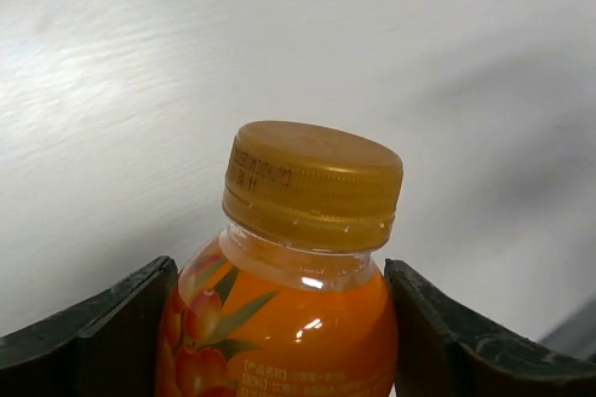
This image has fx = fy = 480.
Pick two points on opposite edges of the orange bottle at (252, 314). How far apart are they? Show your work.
Real size ≈ 5.5 cm
Opposite edges: (166, 307), (395, 328)
Size in the image = √((395 - 166)² + (328 - 307)²) = 230 px
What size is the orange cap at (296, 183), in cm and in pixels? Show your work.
Real size ≈ 3.8 cm
Opposite edges: (228, 169), (395, 205)
Size in the image = √((395 - 228)² + (205 - 169)²) = 171 px
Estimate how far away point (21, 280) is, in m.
0.24
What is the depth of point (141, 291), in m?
0.11
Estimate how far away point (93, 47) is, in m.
0.24
